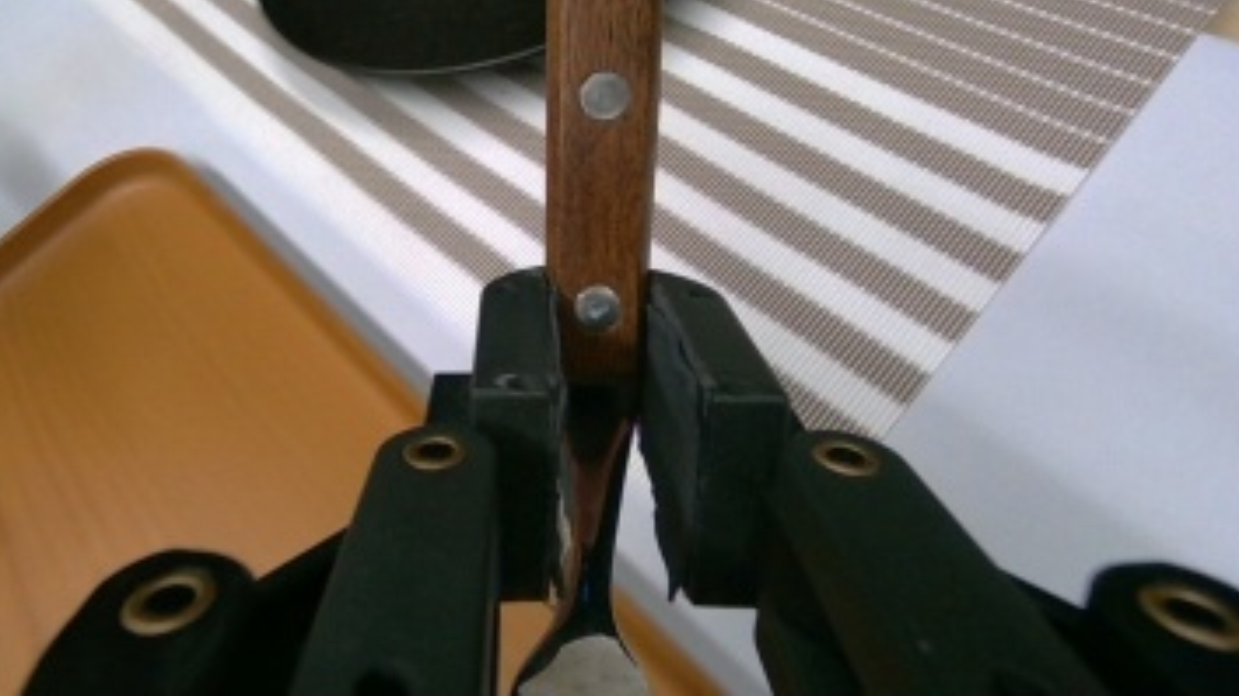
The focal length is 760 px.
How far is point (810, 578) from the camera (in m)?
0.063
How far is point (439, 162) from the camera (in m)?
0.274
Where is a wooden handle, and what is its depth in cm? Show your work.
Position in the image: (617, 162)
Edge pixels: (548, 118), (657, 121)
Span in the image = √((657 - 548)² + (121 - 118)²) = 109 px
Real span ≈ 1.2 cm
Distance from the camera = focal length · real span / span in the image = 760 · 1.2 / 109 = 8.4 cm
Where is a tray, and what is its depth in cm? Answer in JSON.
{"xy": [120, 403], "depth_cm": 25.0}
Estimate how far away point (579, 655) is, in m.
0.090
